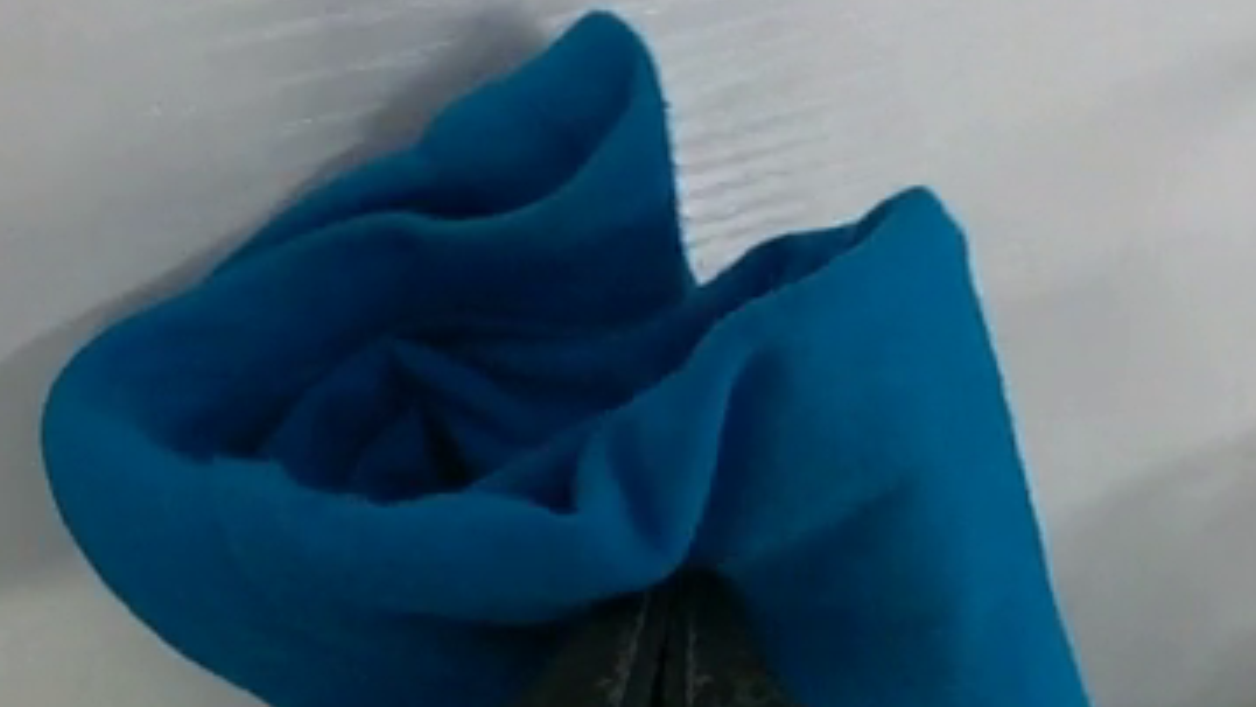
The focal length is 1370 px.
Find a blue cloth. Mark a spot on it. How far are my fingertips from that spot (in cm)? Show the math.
Where the fingertips would meet: pixel (673, 592), depth ≈ 14.9 cm
Blue cloth: pixel (456, 407), depth ≈ 15.3 cm
Ahead = object depth - fingertip depth = 15.3 - 14.9 = 0.4 cm
Right of the fingertips ≈ -2.4 cm
Down from the fingertips ≈ -2.0 cm
Total distance = √(ahead² + right² + down²) = √(0.4² + (-2.4)² + (-2.0)²) = 3.1 cm
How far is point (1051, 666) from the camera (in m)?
0.150
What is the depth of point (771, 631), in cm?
13.6
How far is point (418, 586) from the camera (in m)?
0.125
